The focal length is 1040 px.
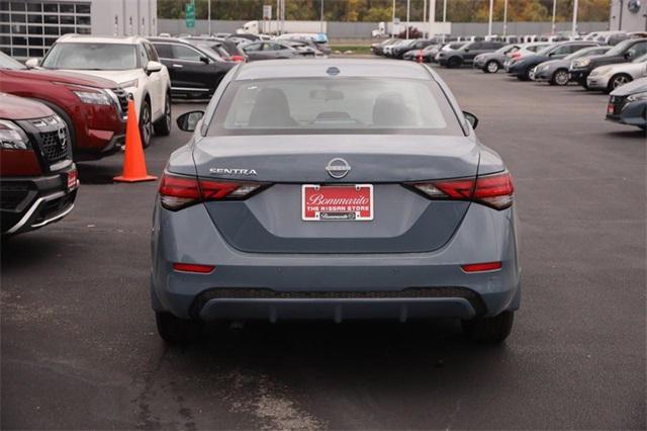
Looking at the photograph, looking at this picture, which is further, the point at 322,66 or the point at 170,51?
the point at 170,51

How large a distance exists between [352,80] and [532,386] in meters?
2.06

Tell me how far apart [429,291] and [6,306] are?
3060 millimetres

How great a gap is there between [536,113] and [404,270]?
68.0ft

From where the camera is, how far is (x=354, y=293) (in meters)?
4.77

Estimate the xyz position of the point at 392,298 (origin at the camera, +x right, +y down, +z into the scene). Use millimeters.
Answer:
(316, 380, 4754)

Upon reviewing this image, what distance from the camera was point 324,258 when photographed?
4727 mm

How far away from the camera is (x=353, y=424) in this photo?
4523 millimetres

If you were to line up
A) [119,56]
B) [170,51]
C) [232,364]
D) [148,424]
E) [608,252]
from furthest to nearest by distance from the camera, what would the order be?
1. [170,51]
2. [119,56]
3. [608,252]
4. [232,364]
5. [148,424]

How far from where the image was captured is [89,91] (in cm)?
1220

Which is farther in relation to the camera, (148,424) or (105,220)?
(105,220)

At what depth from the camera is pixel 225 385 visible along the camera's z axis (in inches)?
199

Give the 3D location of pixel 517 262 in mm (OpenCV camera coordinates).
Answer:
(938, 228, 5051)

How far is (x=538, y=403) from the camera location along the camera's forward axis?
4.82 metres

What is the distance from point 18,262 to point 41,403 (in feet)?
10.7

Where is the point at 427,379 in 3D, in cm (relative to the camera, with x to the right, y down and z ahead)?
(51, 81, 515)

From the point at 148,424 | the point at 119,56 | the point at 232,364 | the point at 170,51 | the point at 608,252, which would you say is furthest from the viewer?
the point at 170,51

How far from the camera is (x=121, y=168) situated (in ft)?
45.4

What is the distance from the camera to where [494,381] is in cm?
512

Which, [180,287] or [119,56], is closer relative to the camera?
[180,287]

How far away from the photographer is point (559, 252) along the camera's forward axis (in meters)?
8.40

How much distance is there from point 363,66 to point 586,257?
2.90m

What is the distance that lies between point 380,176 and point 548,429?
4.37 ft
